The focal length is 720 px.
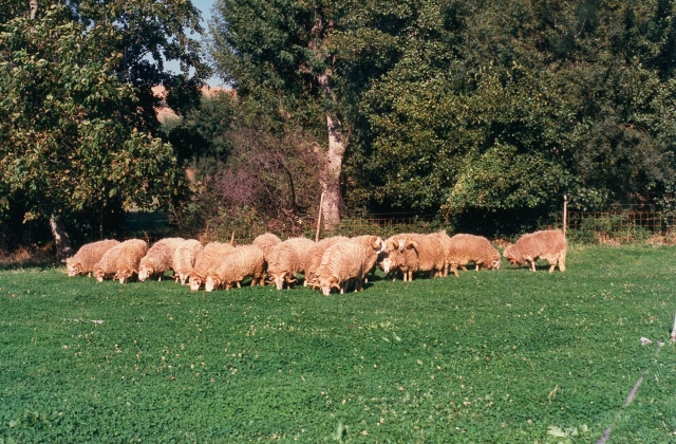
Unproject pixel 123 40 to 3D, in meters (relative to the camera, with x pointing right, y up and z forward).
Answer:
(-7.70, 6.49, 25.83)

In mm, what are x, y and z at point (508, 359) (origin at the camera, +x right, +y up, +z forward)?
(2394, -1934, 10117)

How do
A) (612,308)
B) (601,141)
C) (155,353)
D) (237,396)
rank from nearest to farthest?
(237,396) → (155,353) → (612,308) → (601,141)

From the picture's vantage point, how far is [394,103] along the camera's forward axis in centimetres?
2666

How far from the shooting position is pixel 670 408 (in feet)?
26.7

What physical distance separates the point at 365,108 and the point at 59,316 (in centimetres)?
1693

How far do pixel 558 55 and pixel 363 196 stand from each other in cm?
922

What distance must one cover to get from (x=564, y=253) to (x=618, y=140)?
8.13 meters

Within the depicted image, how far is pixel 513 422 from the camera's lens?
7.86 m

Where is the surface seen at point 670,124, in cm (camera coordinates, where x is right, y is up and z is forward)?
(1186, 349, 2575)

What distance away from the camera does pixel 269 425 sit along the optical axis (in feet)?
26.0

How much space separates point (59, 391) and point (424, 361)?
4809mm

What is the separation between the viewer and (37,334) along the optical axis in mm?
11859

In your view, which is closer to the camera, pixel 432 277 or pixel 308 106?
pixel 432 277

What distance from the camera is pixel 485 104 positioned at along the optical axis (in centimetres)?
2559

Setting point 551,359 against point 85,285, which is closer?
point 551,359

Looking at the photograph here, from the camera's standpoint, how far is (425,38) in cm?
2752

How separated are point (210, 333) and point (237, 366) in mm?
2014

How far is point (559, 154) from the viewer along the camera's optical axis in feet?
86.3

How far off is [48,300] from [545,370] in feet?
34.8

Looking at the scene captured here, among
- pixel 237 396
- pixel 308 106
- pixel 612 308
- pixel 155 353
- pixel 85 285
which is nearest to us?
pixel 237 396

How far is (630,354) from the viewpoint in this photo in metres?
10.3

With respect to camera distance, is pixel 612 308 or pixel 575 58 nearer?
pixel 612 308
